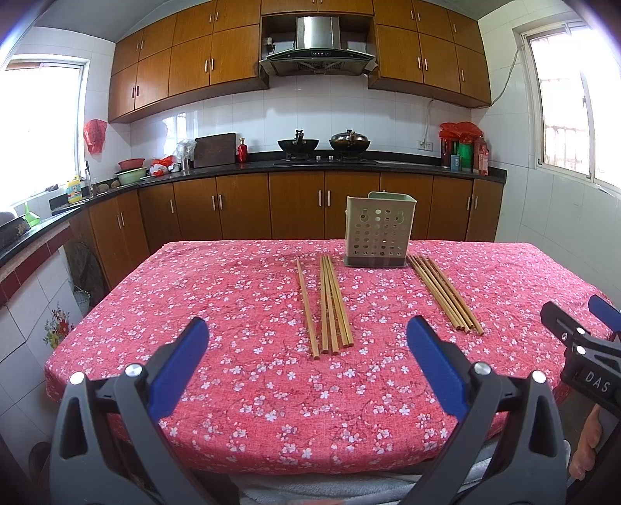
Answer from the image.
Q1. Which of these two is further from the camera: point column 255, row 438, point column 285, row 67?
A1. Point column 285, row 67 is further.

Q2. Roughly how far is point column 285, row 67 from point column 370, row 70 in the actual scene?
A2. I'd say 70.1cm.

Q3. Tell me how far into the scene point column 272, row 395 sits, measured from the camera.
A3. About 21.5cm from the camera.

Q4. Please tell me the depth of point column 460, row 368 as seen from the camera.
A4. It's 6.7cm away.

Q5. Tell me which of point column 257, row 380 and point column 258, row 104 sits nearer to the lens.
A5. Going with point column 257, row 380.

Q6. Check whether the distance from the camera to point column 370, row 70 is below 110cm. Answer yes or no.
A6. No

